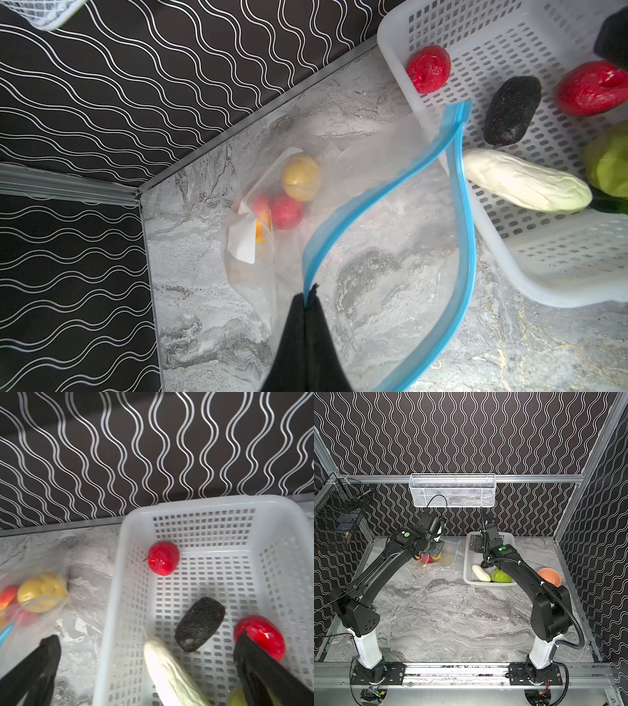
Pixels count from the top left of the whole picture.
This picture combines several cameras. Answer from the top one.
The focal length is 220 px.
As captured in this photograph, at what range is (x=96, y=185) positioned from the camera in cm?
49.2

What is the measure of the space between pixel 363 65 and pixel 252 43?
19.9cm

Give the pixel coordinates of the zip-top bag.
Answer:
(374, 203)

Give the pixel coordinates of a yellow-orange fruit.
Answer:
(261,217)

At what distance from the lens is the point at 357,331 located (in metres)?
0.325

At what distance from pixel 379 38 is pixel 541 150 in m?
0.256

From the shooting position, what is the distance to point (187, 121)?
1.497 ft

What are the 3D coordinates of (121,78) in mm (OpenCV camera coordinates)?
(-292, -152, 342)

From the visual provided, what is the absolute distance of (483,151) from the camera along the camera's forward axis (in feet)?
0.894

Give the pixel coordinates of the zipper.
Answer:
(465,237)

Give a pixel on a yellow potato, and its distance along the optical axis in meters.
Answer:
[301,177], 0.376 meters

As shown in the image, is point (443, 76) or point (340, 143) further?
point (340, 143)

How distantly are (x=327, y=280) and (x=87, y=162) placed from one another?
52.7 cm

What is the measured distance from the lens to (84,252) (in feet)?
1.473

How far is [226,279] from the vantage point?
41.3 centimetres

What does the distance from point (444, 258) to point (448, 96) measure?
8.93 inches

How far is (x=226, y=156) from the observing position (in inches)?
18.41

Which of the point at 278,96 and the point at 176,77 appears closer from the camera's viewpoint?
the point at 176,77

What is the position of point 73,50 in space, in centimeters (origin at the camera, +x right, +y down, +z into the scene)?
(-31.4, -16.5, 29.2)

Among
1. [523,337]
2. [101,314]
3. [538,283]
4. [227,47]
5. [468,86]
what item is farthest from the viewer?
[101,314]

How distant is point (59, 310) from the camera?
383 millimetres
